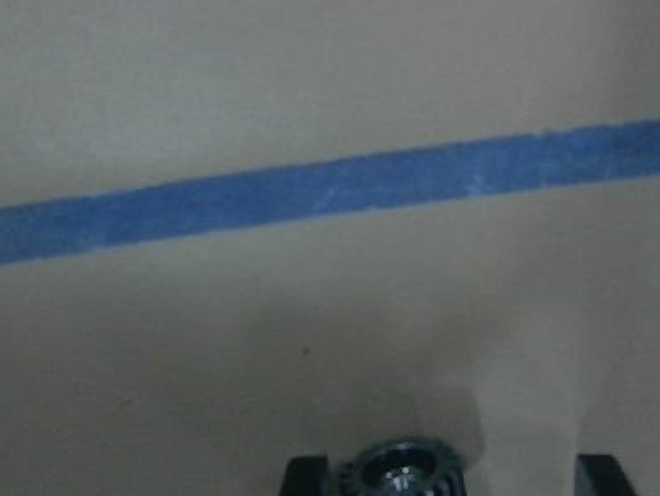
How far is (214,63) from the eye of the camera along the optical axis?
0.458 feet

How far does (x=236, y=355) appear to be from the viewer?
0.507ft

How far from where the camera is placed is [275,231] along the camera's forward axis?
0.147 metres

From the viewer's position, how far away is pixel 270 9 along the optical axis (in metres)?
0.136

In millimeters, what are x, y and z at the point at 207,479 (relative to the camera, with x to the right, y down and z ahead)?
(-23, 44, 162)

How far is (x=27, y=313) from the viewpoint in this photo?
0.154 m

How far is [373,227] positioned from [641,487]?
73mm

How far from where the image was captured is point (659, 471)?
15.7 centimetres

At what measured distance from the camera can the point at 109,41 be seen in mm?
140

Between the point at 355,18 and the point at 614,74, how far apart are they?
0.045 metres

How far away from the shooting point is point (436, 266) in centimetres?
14.8

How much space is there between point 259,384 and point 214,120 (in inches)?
1.95

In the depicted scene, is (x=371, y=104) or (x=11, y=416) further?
(x=11, y=416)

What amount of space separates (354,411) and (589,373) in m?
0.044

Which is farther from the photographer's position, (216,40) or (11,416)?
(11,416)

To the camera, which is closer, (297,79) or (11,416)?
(297,79)

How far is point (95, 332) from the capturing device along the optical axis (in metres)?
0.155

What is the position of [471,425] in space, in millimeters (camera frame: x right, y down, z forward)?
(27, 33, 156)

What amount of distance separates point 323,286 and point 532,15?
0.059 metres

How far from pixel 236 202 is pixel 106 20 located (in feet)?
0.122

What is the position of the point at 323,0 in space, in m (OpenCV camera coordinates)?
(-0.001, -0.041, 0.135)
